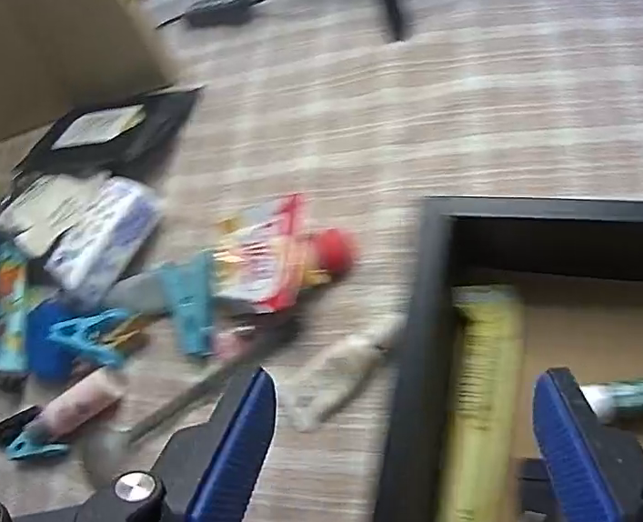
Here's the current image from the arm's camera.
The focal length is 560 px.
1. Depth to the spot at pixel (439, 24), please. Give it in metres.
0.320 m
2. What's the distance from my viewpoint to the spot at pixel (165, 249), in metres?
0.330 m
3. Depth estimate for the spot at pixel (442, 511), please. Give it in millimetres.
200 mm
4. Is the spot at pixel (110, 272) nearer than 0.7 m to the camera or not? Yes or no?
Yes
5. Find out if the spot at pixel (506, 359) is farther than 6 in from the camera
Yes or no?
Yes
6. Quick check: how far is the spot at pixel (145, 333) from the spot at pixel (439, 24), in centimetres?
25.5 cm
